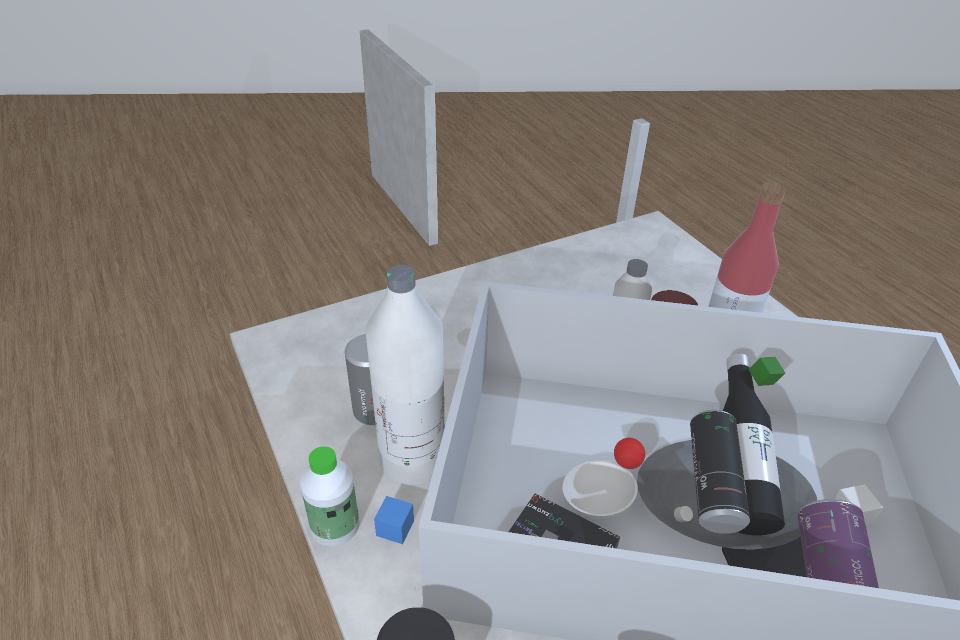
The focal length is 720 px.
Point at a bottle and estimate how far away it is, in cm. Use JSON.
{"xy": [329, 498], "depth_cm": 80.4}
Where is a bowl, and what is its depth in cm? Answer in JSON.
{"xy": [600, 489], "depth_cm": 92.3}
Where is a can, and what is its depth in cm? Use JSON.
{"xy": [718, 472], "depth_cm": 78.7}
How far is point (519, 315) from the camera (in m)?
1.008
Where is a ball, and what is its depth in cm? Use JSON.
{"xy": [629, 453], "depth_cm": 89.8}
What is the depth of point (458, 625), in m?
0.790
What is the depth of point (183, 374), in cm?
204.9
